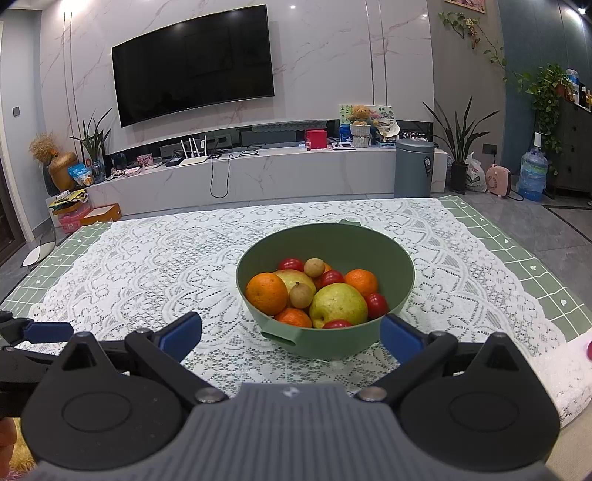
What is the distance between the camera and the spot at (426, 69) in feet?
5.2
The spot at (497, 83) from the spot at (201, 161), distance in feet?
8.2
Out of the spot at (417, 233) and the spot at (371, 175), which is closer in?
spot at (417, 233)
If you measured straight from the spot at (371, 175) to the spot at (426, 69) with a ruler, what would you get in feet?
3.3
Tell me the distance from the camera to the spot at (143, 56). Answer in feet.
4.8
How far is the spot at (70, 164) from where the picture was taken in feet?
5.8
What's the depth to the spot at (497, 83) in feet?
5.0
